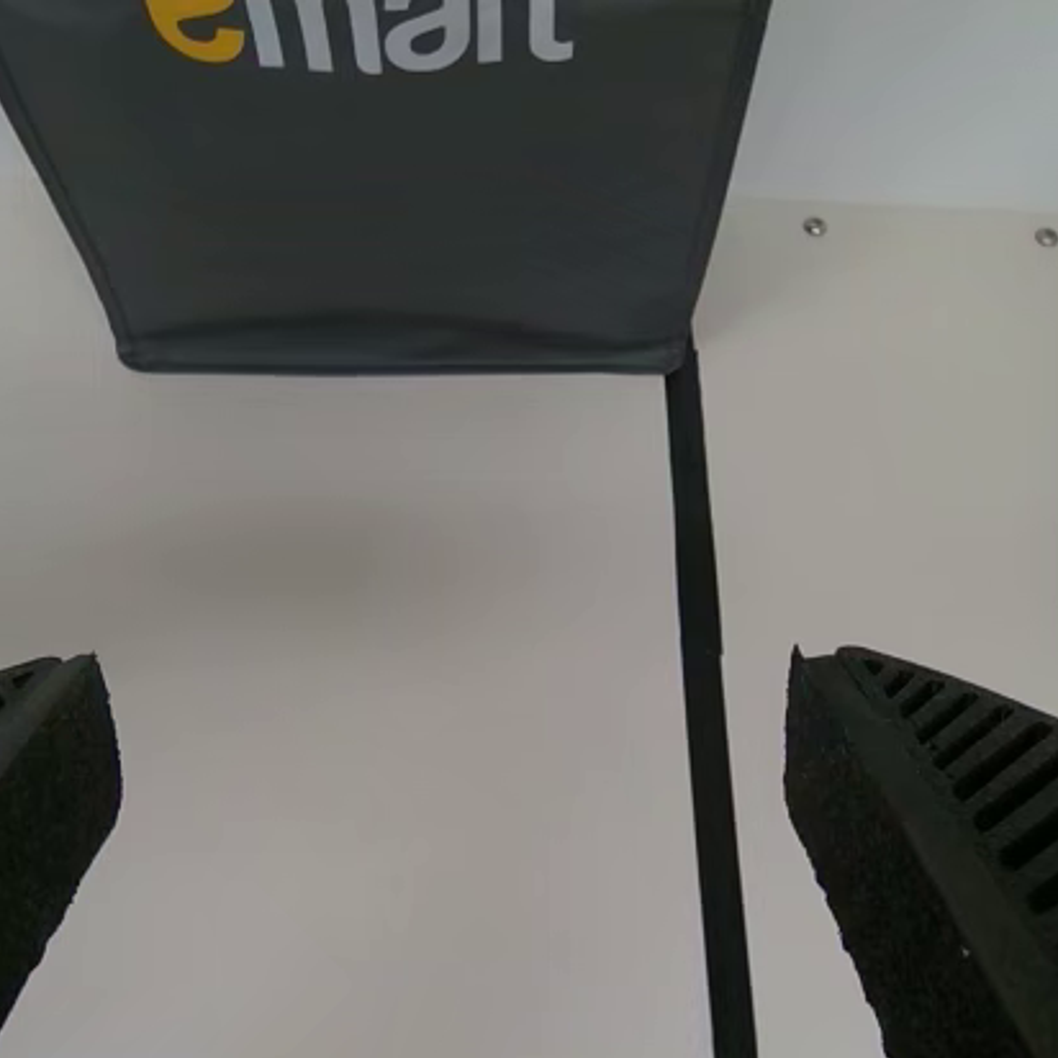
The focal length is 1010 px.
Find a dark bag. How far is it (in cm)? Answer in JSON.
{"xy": [301, 186], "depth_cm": 41.5}
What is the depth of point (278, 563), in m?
0.481
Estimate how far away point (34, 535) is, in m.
0.483
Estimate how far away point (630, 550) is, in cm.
49.2
